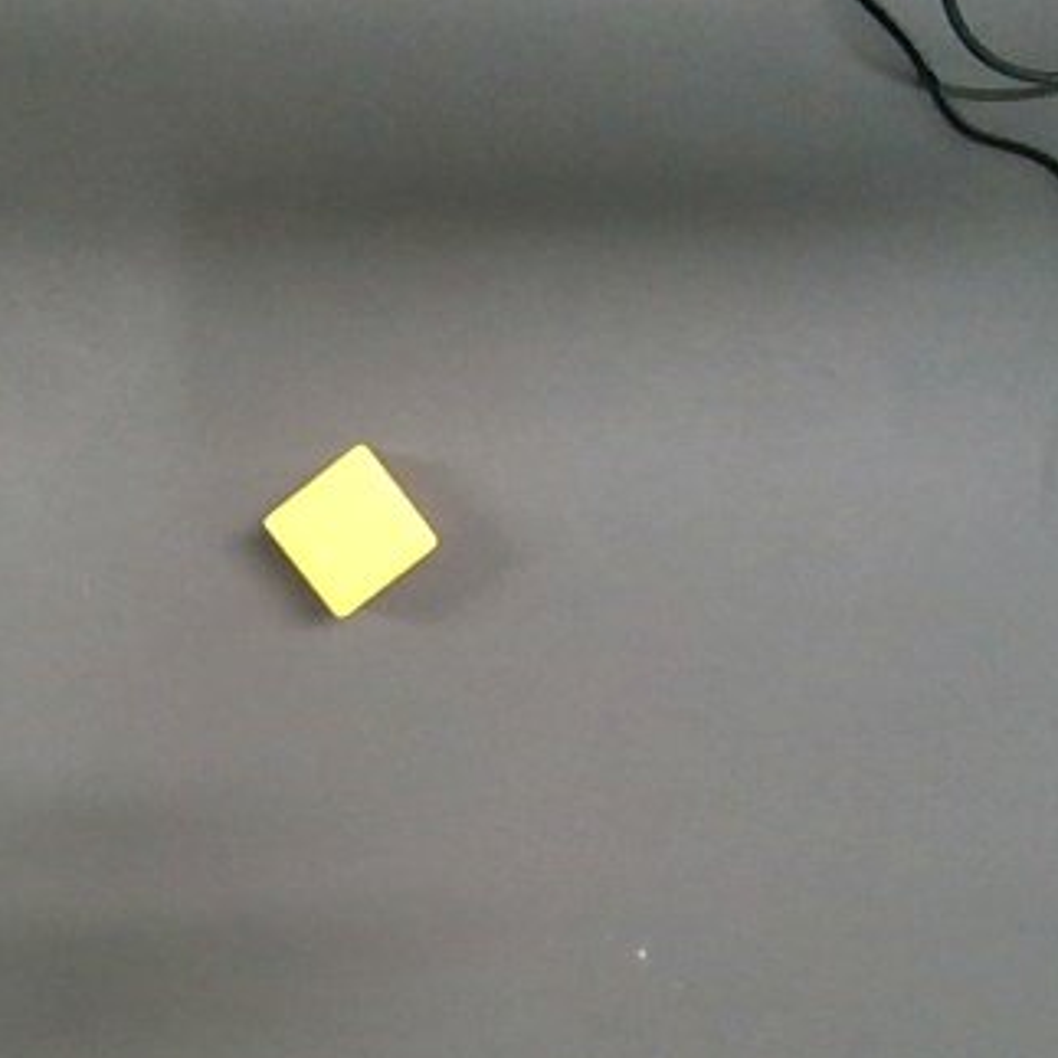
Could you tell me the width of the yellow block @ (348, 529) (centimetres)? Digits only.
5.0
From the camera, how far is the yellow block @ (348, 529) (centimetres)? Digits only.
49.9
